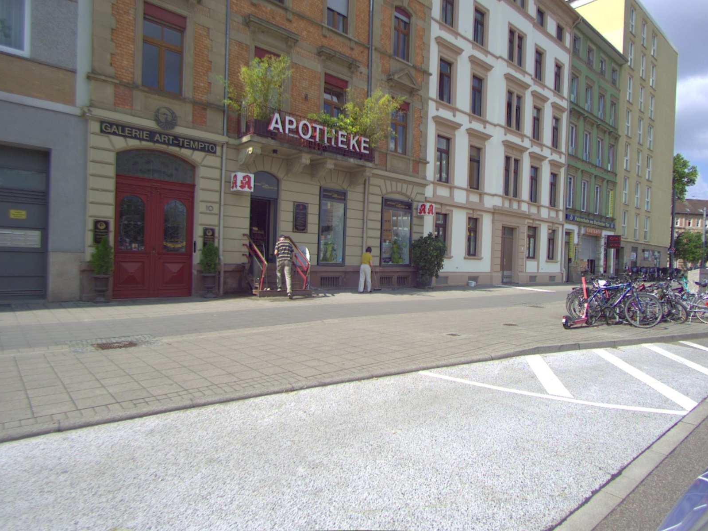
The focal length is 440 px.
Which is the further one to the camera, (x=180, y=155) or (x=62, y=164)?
(x=180, y=155)

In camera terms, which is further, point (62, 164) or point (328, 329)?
point (62, 164)

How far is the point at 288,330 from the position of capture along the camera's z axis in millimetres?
7844

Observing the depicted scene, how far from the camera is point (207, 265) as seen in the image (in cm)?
1266

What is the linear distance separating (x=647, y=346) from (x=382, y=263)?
10.9 metres

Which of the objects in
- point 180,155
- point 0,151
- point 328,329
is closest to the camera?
point 328,329

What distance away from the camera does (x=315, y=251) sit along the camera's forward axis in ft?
51.2

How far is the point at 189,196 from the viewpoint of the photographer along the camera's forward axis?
12835 millimetres

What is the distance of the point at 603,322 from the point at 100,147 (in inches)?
501

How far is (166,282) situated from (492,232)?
1658 cm

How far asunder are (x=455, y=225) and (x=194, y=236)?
41.1 ft

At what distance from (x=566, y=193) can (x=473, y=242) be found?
1043 cm

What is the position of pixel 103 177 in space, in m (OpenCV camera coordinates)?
(-6.32, -2.14, 11.13)

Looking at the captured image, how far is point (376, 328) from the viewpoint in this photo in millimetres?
8009

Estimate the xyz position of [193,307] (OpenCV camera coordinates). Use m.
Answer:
(-3.82, 0.96, 10.53)

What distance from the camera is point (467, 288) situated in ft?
63.5

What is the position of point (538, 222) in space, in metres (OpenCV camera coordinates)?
(11.07, -2.47, 26.23)

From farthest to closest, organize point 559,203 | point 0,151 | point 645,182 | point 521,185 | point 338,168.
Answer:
point 645,182
point 559,203
point 521,185
point 338,168
point 0,151

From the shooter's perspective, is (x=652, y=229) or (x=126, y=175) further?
(x=652, y=229)

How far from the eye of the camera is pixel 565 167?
28.4m

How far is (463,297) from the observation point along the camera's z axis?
15655 mm

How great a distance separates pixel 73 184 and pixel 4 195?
145 cm

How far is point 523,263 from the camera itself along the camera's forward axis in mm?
24879
